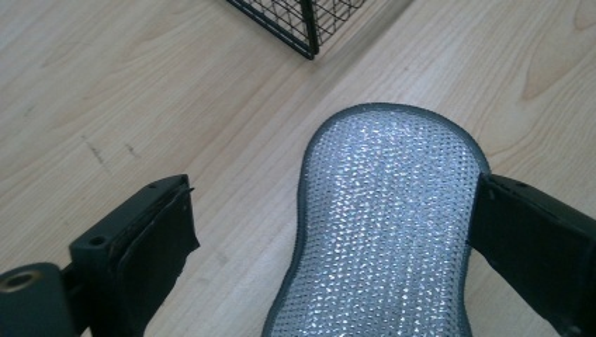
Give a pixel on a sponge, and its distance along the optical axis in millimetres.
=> (384, 232), 146 mm
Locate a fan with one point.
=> The camera can't see the fan from here.
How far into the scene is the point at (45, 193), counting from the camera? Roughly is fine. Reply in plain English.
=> In camera coordinates, the point at (45, 193) has a depth of 214 mm.
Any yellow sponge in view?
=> no
